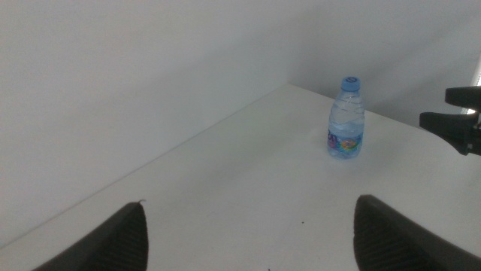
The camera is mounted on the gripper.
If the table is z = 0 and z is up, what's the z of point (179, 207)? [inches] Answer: 0.0 inches
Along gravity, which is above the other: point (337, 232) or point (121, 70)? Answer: Point (121, 70)
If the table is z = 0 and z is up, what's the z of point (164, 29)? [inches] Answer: 10.0 inches
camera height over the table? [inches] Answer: 18.0 inches
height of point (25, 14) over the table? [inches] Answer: 13.6 inches
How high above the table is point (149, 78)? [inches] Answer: 7.0 inches
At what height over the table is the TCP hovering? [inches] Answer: 14.3 inches
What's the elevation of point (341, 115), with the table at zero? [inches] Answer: 3.7 inches
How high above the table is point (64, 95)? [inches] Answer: 8.4 inches
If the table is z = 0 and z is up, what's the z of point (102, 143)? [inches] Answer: 3.8 inches
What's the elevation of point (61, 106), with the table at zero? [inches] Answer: 7.8 inches
